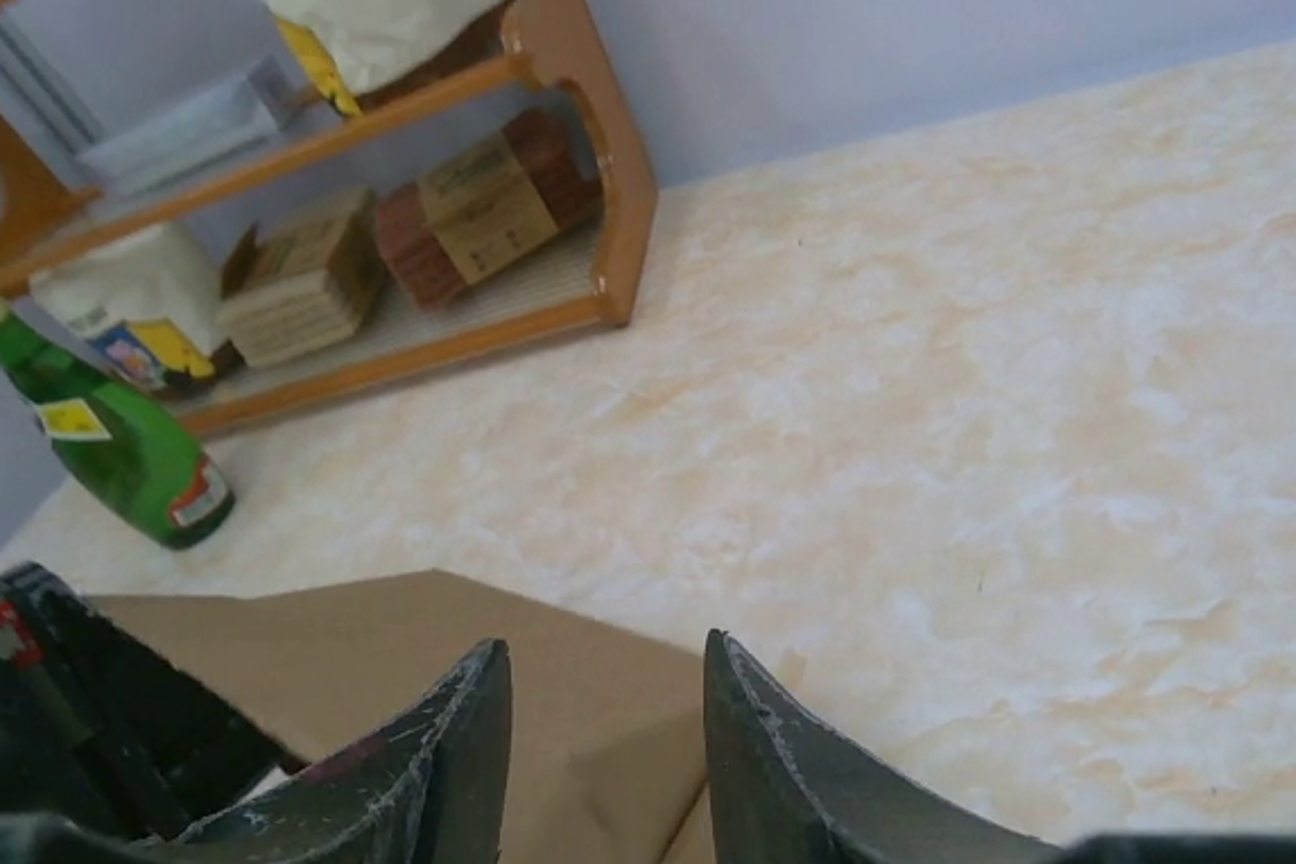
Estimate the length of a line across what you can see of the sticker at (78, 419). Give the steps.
Physical size: about 3.4 cm
Opposite edges: (39, 419), (100, 419)
Size in the image = 100 - 39 = 61 px
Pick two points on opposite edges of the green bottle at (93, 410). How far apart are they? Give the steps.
Physical size: about 5.3 cm
Opposite edges: (57, 451), (117, 383)
Size in the image = sqrt((117 - 57)^2 + (451 - 383)^2) = 91 px
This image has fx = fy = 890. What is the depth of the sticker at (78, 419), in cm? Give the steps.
Depth = focal length * physical size / size in the image = 890 * 3.4 / 61 = 49.6 cm
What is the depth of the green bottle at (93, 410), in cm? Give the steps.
Depth = focal length * physical size / size in the image = 890 * 5.3 / 91 = 51.8 cm
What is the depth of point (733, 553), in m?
0.394
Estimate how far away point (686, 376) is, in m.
0.498
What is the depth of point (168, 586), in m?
0.567
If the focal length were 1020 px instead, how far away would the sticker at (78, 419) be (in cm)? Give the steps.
Depth = focal length * physical size / size in the image = 1020 * 3.4 / 61 = 56.9 cm
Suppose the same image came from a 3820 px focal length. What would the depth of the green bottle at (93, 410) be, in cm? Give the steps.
Depth = focal length * physical size / size in the image = 3820 * 5.3 / 91 = 222.5 cm
